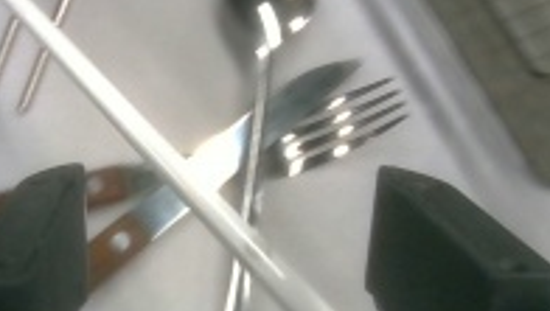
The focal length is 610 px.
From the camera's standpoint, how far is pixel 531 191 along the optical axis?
0.251 metres

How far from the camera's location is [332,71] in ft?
0.798

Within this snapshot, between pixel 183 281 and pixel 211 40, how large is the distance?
9.7 centimetres

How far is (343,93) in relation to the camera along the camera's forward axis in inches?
9.75

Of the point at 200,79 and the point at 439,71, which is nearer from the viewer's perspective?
the point at 200,79

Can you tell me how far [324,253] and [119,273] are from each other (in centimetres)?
7.4

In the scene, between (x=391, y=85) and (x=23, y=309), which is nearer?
(x=23, y=309)

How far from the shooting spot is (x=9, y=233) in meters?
0.074

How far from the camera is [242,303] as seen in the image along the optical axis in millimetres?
213

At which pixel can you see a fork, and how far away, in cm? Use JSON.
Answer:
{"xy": [338, 119], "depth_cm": 24.2}

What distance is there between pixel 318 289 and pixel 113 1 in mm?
139

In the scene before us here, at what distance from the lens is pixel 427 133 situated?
251 millimetres

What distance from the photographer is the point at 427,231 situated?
84 mm

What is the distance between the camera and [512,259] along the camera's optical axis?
74mm

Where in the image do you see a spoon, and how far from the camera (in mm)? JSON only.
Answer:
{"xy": [265, 7], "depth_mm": 252}

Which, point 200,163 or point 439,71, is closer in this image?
point 200,163

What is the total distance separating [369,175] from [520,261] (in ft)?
0.547

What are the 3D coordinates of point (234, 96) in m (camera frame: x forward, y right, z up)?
(0.240, -0.017, 0.023)

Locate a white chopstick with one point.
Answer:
[141,133]

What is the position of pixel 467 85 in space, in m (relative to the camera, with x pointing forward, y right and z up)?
(0.261, 0.075, 0.028)
